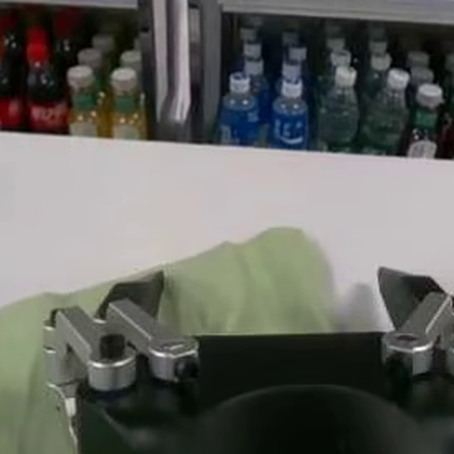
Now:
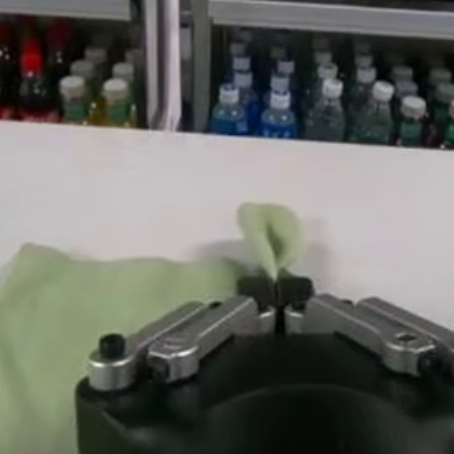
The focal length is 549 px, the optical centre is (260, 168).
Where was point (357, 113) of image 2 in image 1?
[371, 101]
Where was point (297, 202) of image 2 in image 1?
[310, 226]
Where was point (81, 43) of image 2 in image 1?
[89, 31]
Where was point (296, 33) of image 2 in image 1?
[308, 19]
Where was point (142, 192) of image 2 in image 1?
[146, 216]
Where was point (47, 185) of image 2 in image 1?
[45, 209]
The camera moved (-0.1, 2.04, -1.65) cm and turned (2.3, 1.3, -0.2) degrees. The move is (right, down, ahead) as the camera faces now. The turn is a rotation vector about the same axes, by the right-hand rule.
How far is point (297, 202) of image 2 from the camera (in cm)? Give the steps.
In image 1: (310, 226)
Lens distortion: small
With the camera's turn undone = (310, 226) rotated by (-2.3, -1.3, 0.2) degrees = (297, 248)
Disparity in y = 248 - 202 = 46 px
Pixels from centre = 248 - 168 = 80 px
Depth = (focal length · move down - pixels from centre · move ahead) / disparity = (549 · 2.04 - 80 · (-1.65)) / 46 = (1119.96 - (-132)) / 46 = 1251.96 / 46 = 27.2 cm
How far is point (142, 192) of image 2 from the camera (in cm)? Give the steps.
In image 1: (146, 216)
Lens distortion: small
With the camera's turn undone = (146, 216) rotated by (-2.3, -1.3, 0.2) degrees = (132, 238)
Disparity in y = 238 - 192 = 46 px
Pixels from centre = 238 - 168 = 70 px
Depth = (focal length · move down - pixels from centre · move ahead) / disparity = (549 · 2.04 - 70 · (-1.65)) / 46 = (1119.96 - (-115.5)) / 46 = 1235.46 / 46 = 26.9 cm
